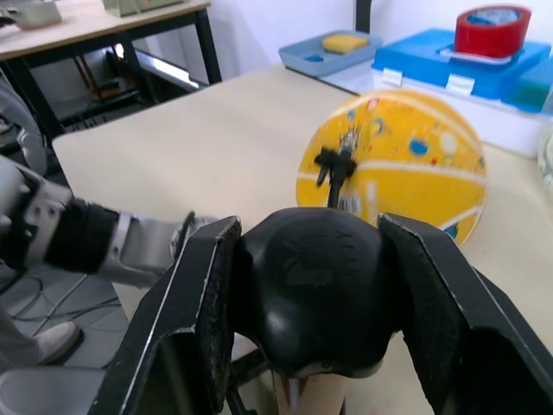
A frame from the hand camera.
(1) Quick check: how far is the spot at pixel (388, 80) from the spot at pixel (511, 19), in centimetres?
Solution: About 18.5 centimetres, straight-line.
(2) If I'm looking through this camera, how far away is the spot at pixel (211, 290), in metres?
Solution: I'd estimate 0.066 metres.
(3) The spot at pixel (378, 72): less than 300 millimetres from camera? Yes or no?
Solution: no
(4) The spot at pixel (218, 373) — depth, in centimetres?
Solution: I'd estimate 6.7 centimetres.
